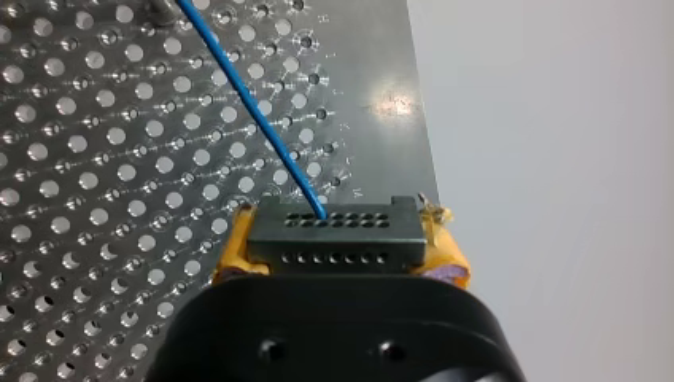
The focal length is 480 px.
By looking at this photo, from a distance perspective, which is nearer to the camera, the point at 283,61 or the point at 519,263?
the point at 283,61

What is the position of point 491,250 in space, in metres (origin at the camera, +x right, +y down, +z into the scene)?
(0.110, 0.033, 0.345)

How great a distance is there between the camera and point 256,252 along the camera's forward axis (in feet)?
0.375

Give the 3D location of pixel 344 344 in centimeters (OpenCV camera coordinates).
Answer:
(0.1, 2.2, 7.5)

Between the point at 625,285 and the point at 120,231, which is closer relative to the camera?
the point at 120,231

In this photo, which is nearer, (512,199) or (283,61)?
(283,61)

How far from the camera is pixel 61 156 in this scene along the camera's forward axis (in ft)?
0.829

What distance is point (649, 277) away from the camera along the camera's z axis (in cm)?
38.5

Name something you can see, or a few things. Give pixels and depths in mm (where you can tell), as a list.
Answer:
- blue cable (259, 118)
- perforated table (96, 198): 259 mm
- black connector (334, 222): 119 mm

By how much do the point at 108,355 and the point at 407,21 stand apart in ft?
0.859

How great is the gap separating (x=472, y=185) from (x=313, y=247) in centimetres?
24.3

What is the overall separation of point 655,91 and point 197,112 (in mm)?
332

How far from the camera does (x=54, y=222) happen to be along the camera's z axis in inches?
10.11

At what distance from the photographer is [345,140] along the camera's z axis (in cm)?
29.1

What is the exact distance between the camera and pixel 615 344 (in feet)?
1.265

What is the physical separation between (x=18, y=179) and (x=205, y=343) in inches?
9.10

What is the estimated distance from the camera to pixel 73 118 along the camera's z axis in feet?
0.823

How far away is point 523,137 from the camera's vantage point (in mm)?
338
